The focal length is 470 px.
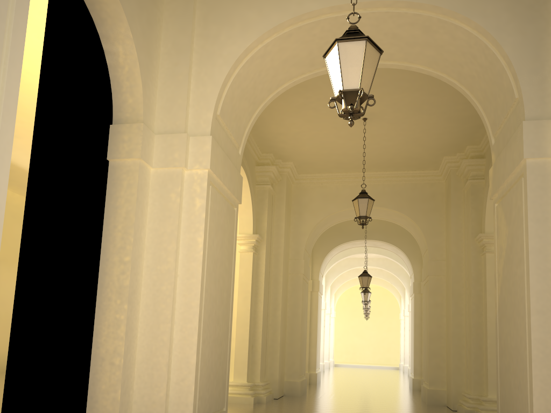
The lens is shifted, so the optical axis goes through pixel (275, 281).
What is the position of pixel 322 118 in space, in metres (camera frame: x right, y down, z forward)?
(1.05, -3.71, 10.67)

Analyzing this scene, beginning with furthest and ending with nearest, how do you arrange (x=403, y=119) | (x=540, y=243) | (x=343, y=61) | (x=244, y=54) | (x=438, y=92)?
1. (x=403, y=119)
2. (x=438, y=92)
3. (x=244, y=54)
4. (x=540, y=243)
5. (x=343, y=61)

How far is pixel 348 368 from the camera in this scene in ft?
104

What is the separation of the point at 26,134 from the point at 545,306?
1276 cm

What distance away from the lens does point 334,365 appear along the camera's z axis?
3468 cm

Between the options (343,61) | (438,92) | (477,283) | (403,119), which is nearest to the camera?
(343,61)

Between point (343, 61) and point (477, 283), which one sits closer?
point (343, 61)

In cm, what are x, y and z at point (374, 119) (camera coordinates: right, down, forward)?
(222, -366, 1061)

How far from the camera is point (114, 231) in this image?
17.9ft

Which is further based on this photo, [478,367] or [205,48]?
[478,367]

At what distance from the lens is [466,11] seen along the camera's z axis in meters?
5.42

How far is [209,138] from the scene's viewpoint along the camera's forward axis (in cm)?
580

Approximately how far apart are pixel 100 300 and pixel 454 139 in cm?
952

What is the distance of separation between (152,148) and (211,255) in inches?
58.9

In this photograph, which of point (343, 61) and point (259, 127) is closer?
point (343, 61)

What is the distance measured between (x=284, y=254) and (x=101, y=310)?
846cm

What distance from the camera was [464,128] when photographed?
35.8ft

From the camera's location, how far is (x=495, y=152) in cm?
631

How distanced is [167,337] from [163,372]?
408 mm

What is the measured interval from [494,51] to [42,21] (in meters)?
7.11

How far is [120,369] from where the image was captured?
5221mm

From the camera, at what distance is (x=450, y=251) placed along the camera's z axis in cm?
1256

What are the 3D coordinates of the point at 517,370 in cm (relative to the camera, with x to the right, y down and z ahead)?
(270, 99, 526)
